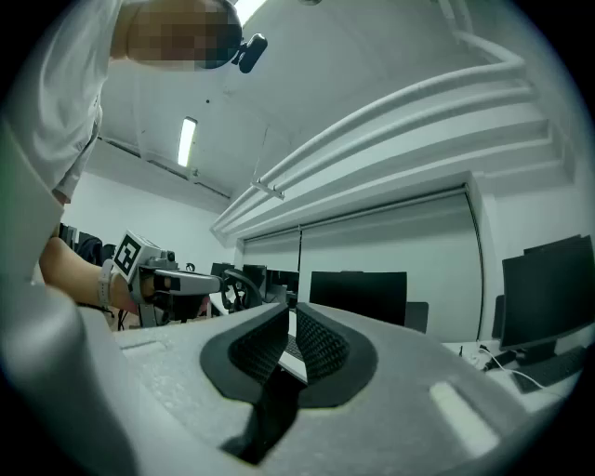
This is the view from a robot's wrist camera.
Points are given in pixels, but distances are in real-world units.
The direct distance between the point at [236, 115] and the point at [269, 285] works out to 2.43 m.
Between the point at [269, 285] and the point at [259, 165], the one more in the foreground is the point at [269, 285].
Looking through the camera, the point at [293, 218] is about 1.68 m away.
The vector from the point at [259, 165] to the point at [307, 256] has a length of 2.07 m.
